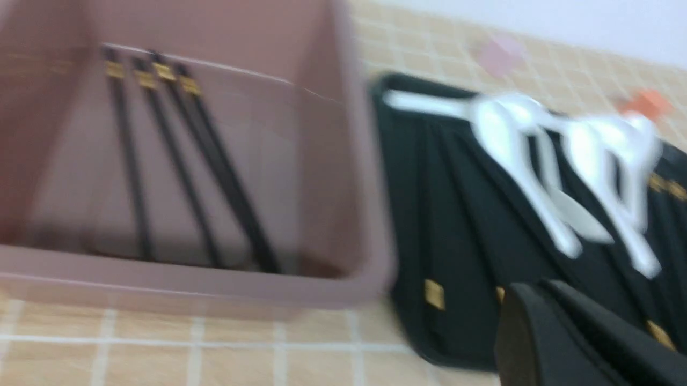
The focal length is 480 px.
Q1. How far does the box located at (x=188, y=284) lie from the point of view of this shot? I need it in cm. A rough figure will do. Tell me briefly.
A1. Looks like 21 cm.

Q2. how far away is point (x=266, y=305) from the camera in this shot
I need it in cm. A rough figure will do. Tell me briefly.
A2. Somewhere near 21 cm.

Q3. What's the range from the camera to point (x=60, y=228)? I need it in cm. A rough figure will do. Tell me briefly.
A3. About 30 cm.

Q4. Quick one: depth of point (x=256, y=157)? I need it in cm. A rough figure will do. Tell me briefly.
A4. I'd estimate 38 cm.

